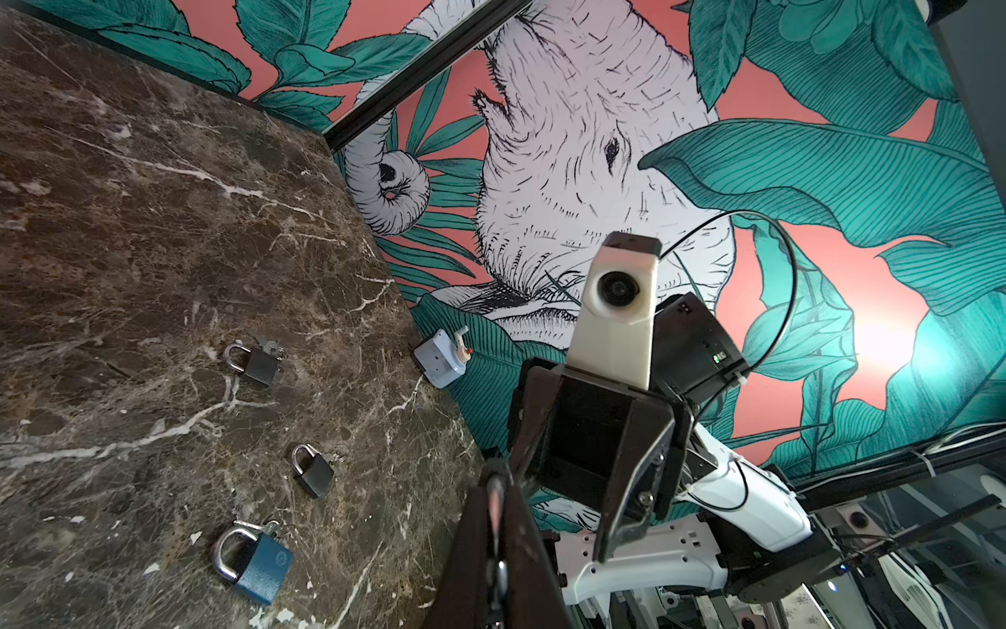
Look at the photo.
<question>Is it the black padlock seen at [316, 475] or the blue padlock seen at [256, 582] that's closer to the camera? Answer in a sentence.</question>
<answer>The closer one is the blue padlock.</answer>
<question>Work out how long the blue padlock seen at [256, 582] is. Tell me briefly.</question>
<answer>60 mm, roughly.</answer>
